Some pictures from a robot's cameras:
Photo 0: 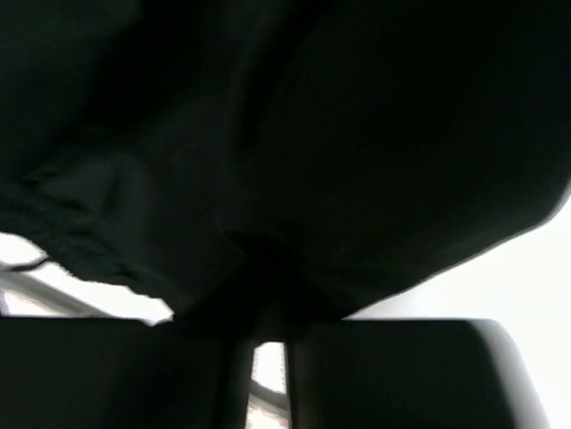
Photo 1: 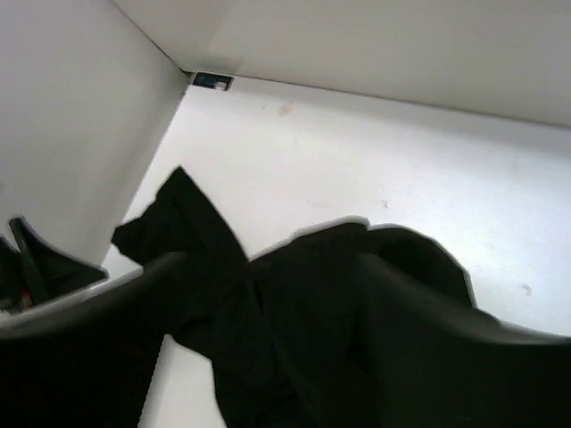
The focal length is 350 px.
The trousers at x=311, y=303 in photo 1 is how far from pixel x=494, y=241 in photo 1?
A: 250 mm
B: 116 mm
A
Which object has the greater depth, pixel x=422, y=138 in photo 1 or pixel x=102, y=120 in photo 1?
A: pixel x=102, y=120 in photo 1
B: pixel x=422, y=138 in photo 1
A
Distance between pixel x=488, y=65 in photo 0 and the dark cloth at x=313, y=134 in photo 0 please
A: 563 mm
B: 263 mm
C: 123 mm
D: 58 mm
D
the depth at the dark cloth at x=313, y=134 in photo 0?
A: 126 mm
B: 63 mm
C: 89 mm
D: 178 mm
A
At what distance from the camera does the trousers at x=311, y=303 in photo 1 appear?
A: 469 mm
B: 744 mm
A
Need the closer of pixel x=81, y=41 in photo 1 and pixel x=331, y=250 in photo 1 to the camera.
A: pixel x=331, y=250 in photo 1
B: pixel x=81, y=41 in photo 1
A
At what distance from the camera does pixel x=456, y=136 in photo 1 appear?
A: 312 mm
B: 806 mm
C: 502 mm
C
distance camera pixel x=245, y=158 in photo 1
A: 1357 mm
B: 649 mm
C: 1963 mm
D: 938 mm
B
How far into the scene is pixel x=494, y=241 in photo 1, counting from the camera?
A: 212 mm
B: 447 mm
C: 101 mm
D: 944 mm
B
